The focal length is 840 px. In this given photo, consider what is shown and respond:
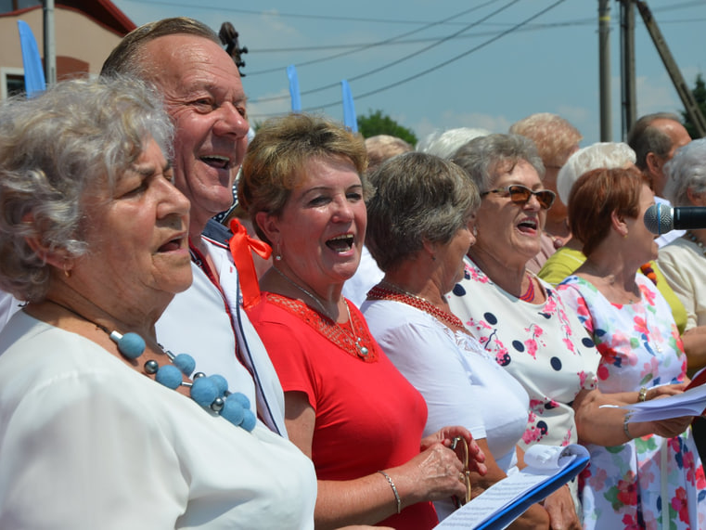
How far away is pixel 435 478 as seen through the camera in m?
2.47

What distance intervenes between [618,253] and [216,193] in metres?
2.27

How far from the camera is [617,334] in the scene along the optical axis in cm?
376

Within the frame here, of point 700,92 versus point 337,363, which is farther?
point 700,92

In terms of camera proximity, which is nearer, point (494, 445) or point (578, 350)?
point (494, 445)

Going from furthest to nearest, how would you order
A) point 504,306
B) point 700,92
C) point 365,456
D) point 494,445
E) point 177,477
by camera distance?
point 700,92 → point 504,306 → point 494,445 → point 365,456 → point 177,477

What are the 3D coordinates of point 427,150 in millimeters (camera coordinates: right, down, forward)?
(439, -675, 4984)

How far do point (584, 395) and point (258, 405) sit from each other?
6.22 feet

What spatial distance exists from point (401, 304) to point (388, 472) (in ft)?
2.48

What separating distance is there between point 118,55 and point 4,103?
88 centimetres

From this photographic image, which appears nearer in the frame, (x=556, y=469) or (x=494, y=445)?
(x=556, y=469)

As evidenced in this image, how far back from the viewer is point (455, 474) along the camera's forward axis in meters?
2.54

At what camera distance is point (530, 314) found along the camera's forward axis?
3.50 metres

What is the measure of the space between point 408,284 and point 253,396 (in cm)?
116

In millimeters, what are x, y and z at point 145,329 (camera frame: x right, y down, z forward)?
(-454, 142, 1844)

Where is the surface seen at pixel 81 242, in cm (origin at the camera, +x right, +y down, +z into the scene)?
(-53, -4, 164)

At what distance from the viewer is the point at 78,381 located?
4.74ft

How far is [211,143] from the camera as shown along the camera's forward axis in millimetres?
2500

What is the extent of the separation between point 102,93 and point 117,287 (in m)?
0.42

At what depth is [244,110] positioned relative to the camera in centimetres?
267

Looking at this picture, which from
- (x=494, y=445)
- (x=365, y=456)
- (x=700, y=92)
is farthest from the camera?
(x=700, y=92)

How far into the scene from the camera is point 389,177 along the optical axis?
10.5 ft

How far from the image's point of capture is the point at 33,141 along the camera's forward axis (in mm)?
1617
